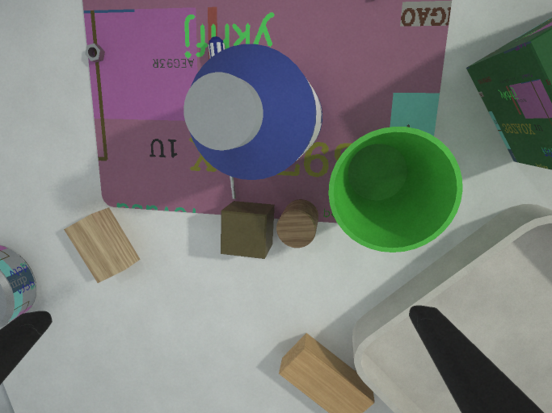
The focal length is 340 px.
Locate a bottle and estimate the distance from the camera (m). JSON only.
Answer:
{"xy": [239, 111], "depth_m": 0.134}

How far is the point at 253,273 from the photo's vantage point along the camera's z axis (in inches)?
12.73

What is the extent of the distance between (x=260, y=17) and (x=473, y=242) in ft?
0.80

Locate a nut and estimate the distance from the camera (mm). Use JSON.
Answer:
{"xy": [90, 52], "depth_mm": 295}

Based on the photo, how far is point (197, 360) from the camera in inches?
14.09

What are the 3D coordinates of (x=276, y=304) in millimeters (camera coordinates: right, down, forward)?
(0, 94, 327)

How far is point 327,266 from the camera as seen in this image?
0.31 m

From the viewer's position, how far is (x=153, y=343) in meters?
0.36

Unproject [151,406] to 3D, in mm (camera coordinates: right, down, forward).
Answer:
(-139, 224, 384)

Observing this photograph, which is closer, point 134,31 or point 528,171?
point 528,171

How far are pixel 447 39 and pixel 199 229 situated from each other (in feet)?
0.84

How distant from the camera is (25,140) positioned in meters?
0.33

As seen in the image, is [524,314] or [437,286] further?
[524,314]

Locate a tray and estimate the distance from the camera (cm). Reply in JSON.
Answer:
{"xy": [486, 310], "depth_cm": 29.1}

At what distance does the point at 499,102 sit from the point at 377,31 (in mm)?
100

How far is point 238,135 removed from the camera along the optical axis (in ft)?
0.45

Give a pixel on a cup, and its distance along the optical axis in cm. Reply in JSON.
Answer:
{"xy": [395, 189], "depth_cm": 27.7}

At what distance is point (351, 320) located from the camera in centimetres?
31.8

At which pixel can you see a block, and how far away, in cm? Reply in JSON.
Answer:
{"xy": [326, 380], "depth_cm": 31.0}

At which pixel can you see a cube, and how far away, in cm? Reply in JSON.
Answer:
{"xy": [246, 229], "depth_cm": 27.2}

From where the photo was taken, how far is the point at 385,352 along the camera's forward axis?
316mm

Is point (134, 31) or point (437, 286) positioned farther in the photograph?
point (134, 31)

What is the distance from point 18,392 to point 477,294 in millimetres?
519
